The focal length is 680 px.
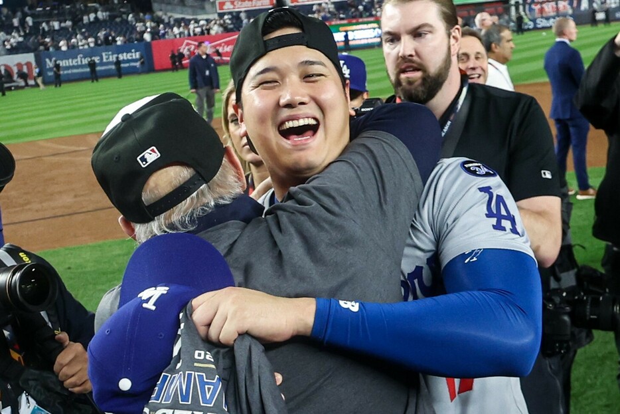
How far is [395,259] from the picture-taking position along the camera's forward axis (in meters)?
1.08

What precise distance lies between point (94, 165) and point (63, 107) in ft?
47.9

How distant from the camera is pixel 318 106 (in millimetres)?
1319

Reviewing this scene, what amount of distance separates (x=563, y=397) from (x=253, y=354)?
2.10m

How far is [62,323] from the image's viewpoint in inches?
86.0

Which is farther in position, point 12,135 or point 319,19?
point 12,135

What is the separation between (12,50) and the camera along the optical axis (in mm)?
13609

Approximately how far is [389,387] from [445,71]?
4.69ft

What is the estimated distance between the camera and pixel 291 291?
1011 mm

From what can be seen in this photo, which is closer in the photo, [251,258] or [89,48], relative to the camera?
[251,258]

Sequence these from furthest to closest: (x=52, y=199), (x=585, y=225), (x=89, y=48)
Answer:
(x=89, y=48) → (x=52, y=199) → (x=585, y=225)

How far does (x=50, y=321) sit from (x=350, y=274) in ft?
4.56

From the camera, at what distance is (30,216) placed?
8781mm

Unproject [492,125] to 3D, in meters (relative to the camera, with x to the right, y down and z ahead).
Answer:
(0.56, -0.25, 2.10)

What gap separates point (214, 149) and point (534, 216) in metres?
1.15

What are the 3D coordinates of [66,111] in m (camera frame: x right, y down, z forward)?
(-5.21, -2.05, 14.52)

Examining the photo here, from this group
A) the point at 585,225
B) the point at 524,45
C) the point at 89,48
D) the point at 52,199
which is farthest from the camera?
the point at 524,45

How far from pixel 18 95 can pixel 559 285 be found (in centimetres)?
1199

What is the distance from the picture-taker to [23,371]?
183cm

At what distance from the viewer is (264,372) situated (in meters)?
0.90

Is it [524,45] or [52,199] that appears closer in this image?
[52,199]

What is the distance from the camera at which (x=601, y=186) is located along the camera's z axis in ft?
10.3

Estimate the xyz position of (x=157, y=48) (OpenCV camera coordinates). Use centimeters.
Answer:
(-417, -432, 1853)
